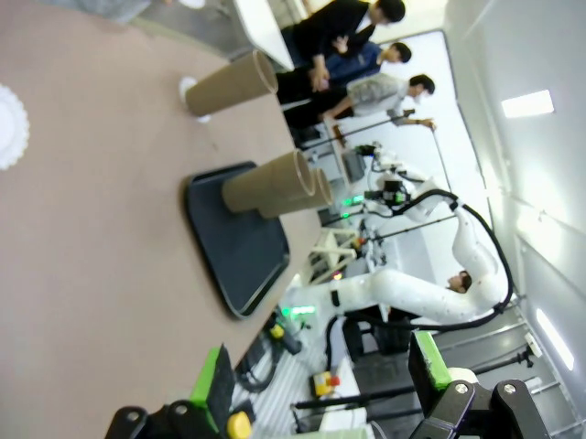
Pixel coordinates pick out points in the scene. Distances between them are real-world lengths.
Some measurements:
Q: How far apart, point to point, are the point at 400,379 and the point at 24,379? Tell me briefly.
A: approx 3.95 meters
Q: How far back from the lens is the point at 581,240? Answer in a sentence.
A: The point at 581,240 sits about 2.20 meters away.
Q: what is distance of the point at 539,302 to the camera
Tell me briefly.
A: Maybe 3.36 meters.
Q: Tell me how far into the scene the point at 374,347 sits, measured from the camera. Answer in a sentence.
A: It's 3.69 meters away.
Q: How far are the point at 429,277 and the point at 374,347 from each other? Tell me briefly.
A: roughly 1.71 meters
Q: I'm trying to figure out how much farther back the point at 400,379 is than the point at 429,277. Any idea? Tell me briefly.
A: 1.13 meters behind.
